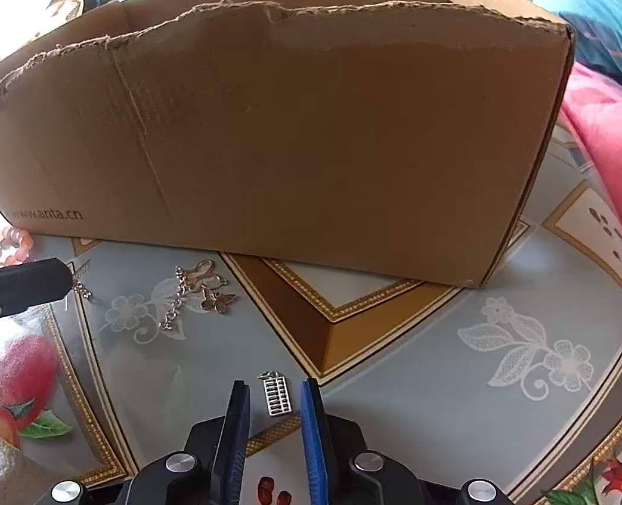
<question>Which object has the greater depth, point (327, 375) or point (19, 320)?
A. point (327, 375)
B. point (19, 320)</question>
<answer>B</answer>
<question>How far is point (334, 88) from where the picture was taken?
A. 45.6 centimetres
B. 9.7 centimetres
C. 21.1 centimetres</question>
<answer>B</answer>
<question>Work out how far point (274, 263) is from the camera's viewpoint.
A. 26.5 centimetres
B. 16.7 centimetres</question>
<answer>B</answer>
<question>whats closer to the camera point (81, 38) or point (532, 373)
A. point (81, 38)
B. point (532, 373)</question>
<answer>B</answer>
